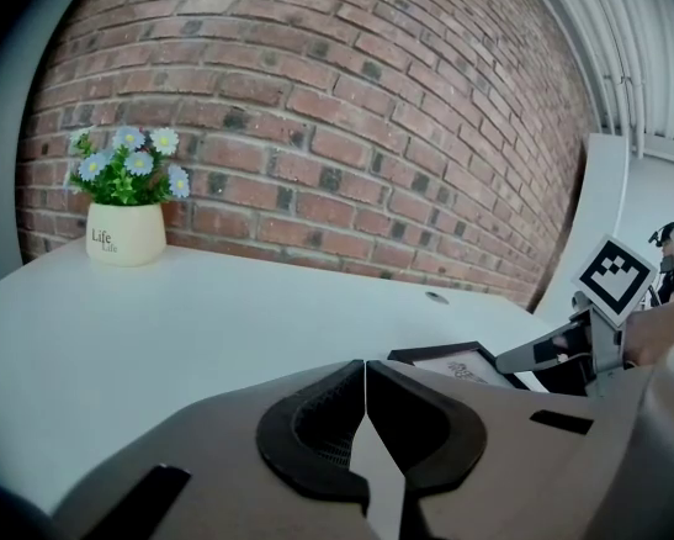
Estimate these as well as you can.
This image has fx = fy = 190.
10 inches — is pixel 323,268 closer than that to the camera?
no
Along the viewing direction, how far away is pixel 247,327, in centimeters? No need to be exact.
19 centimeters
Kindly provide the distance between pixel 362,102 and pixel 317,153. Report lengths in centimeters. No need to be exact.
13 centimeters
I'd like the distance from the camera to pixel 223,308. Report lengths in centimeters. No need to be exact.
20 centimeters
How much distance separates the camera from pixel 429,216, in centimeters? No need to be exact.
40 centimeters
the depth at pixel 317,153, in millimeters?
295 millimeters
